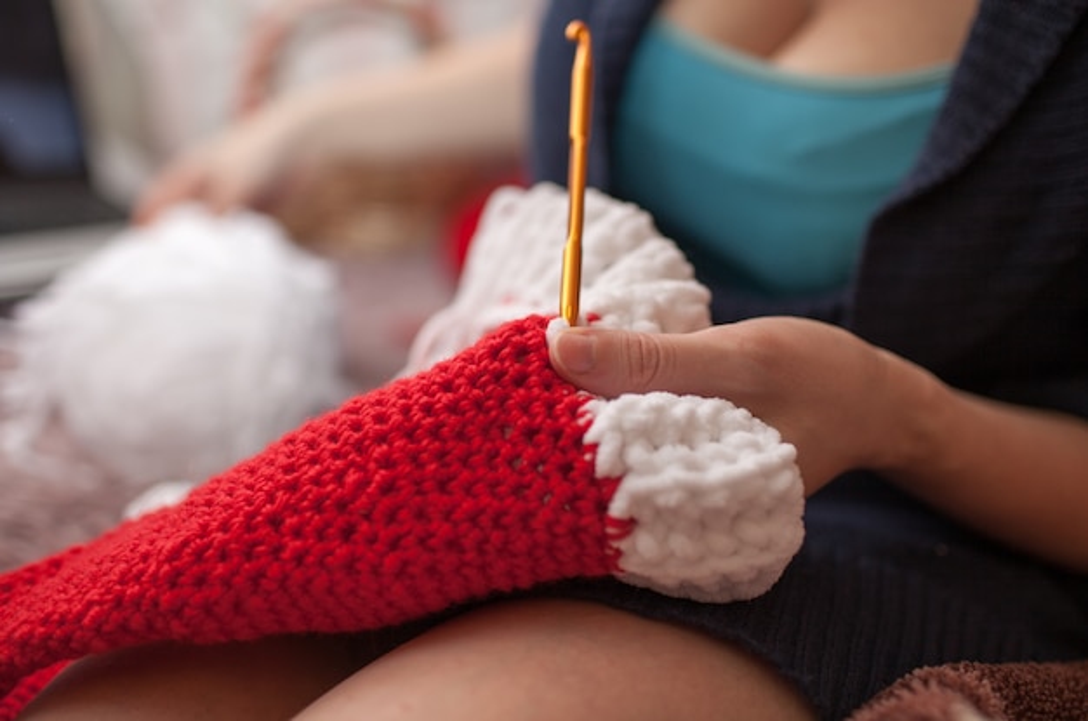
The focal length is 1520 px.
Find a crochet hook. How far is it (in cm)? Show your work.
Pixel: (577, 171)
Edge pixels: (570, 324), (581, 21)
Apparent span = √((581 − 570)² + (324 − 21)²) = 303 px
Real span ≈ 11.5 cm
Distance = focal length × real span / apparent span = 1520 × 11.5 / 303 = 57.7 cm
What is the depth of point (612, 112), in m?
0.795
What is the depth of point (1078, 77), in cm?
66.1
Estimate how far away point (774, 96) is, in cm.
75.5
